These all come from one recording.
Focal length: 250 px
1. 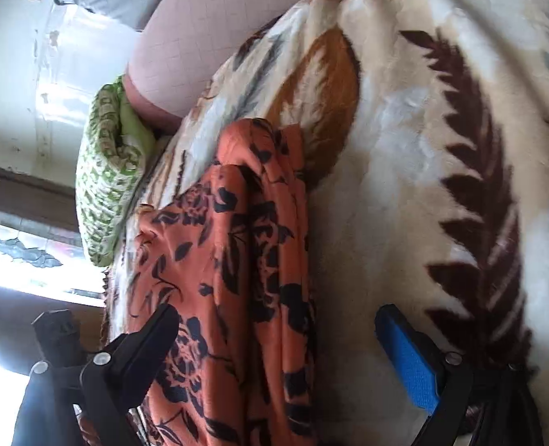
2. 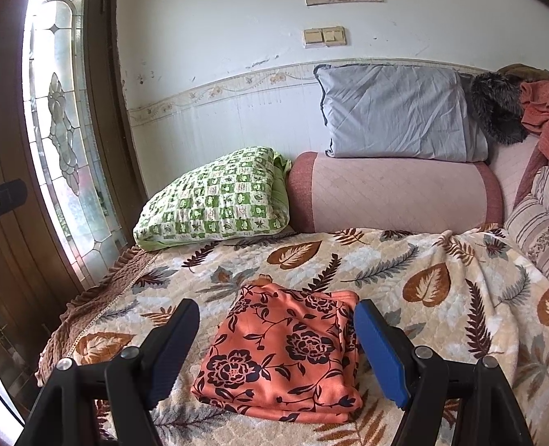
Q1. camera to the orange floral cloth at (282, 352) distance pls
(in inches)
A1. approximately 12.8 inches

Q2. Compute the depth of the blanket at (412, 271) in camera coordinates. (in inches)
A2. approximately 21.0 inches

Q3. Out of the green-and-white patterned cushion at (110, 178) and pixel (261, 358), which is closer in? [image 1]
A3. pixel (261, 358)

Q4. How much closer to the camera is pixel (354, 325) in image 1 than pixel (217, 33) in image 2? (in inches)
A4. 30.5 inches

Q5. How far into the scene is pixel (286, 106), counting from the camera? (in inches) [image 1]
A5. approximately 8.0 inches

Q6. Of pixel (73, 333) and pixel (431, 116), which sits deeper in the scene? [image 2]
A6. pixel (431, 116)

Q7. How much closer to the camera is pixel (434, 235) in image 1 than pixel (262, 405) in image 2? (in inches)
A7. 6.8 inches

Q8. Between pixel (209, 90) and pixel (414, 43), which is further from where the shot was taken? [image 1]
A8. pixel (209, 90)

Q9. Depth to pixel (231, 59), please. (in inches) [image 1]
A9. approximately 13.8 inches

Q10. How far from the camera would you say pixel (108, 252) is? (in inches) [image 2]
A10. approximately 40.7 inches

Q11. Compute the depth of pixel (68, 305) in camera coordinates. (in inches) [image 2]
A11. approximately 19.6 inches

